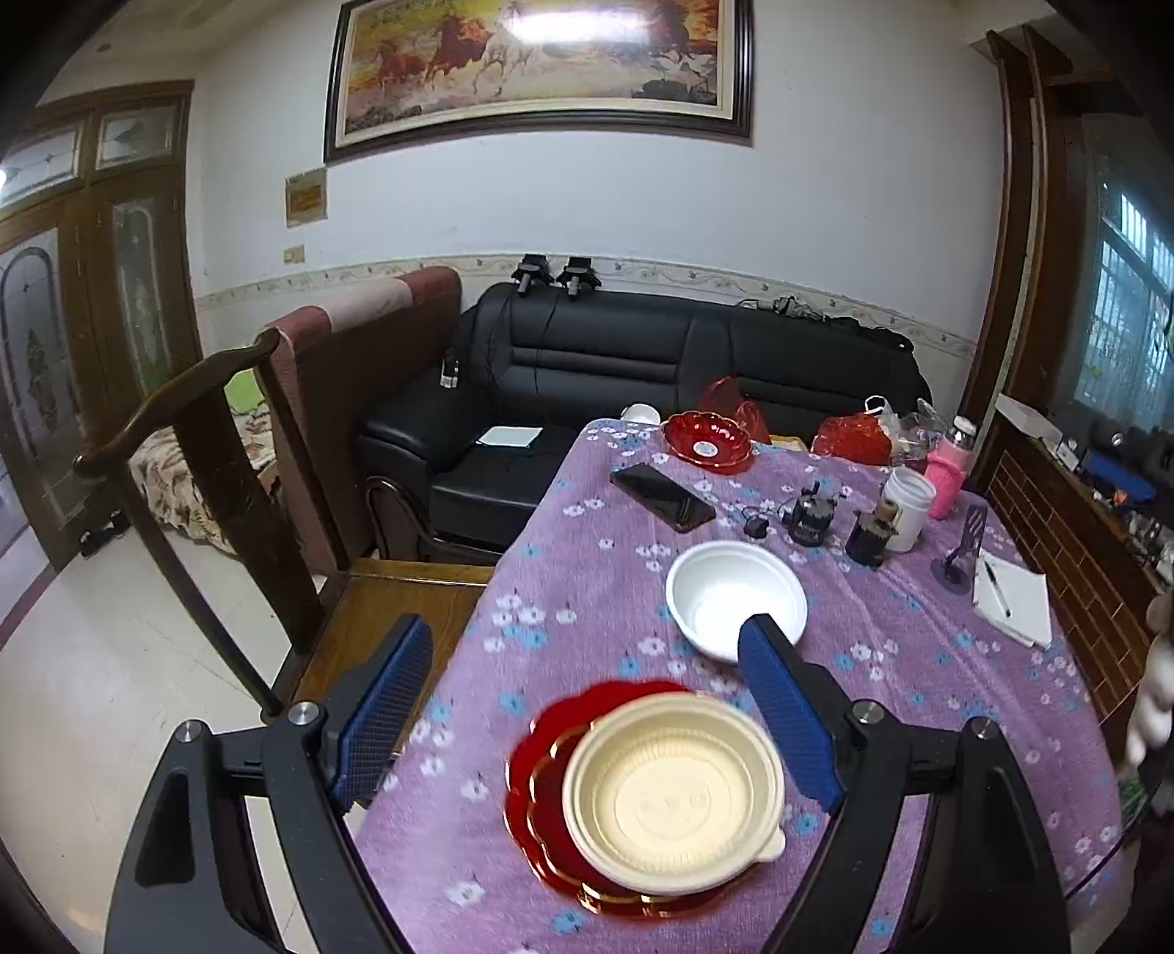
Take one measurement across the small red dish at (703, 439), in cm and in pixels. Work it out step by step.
Real size ≈ 16.5 cm
Opposite edges: (664, 422), (750, 457)
Apparent size = √((750 − 664)² + (457 − 422)²) = 93 px
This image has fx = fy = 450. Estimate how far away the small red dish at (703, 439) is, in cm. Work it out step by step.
Depth = focal length × real size ÷ apparent size = 450 × 16.5 ÷ 93 = 79.8 cm
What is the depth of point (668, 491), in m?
0.666
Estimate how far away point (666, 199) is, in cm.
145.0
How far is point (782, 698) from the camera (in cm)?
8.4
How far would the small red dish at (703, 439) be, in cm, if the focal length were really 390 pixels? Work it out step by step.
Depth = focal length × real size ÷ apparent size = 390 × 16.5 ÷ 93 = 69.2 cm
